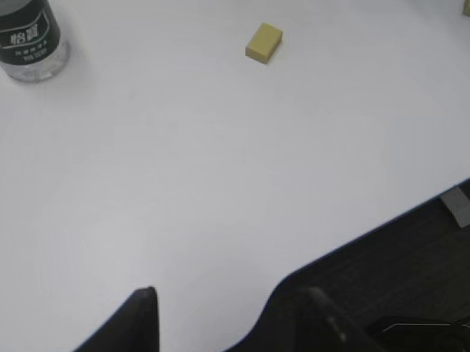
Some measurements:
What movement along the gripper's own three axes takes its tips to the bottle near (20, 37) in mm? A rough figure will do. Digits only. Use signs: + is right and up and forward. (-147, 70, 247)
